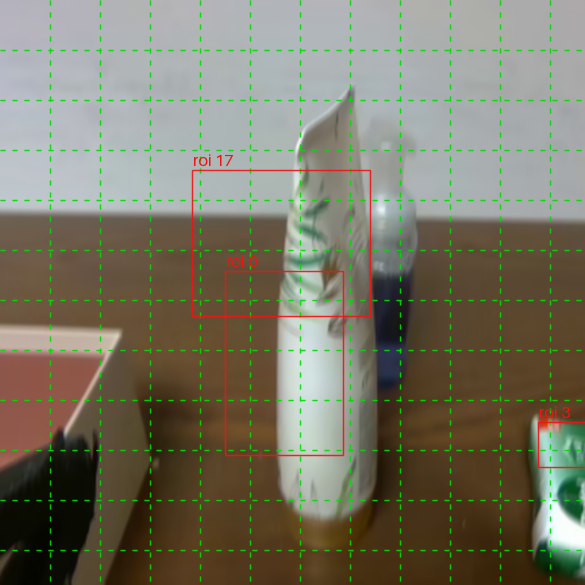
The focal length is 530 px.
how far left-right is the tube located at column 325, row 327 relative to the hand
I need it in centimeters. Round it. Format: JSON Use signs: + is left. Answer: {"left_cm": 1}
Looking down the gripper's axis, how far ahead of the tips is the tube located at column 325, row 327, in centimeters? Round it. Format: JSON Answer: {"answer_cm": 10}
